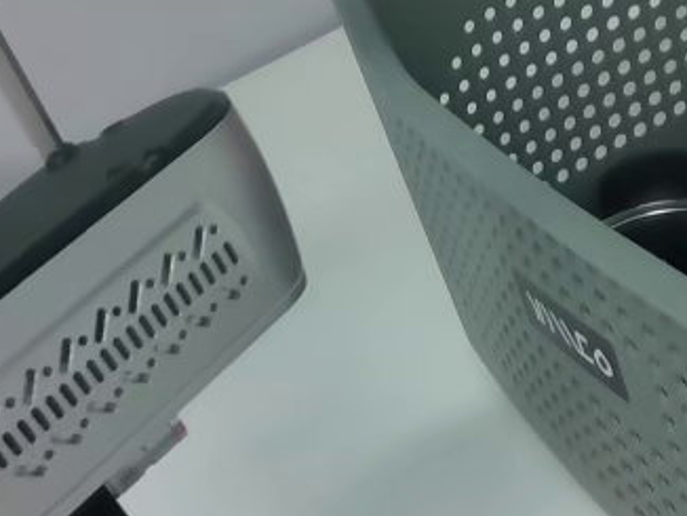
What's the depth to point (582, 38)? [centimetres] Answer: Somewhere near 54.0 centimetres.
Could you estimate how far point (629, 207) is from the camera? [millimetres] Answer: Its depth is about 533 millimetres.
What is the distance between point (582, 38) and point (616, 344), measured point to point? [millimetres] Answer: Estimated: 239 millimetres.
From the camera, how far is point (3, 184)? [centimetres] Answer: 82.8 centimetres from the camera.
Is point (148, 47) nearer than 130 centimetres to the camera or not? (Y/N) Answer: Y.
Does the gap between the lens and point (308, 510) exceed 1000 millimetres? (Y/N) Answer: N.
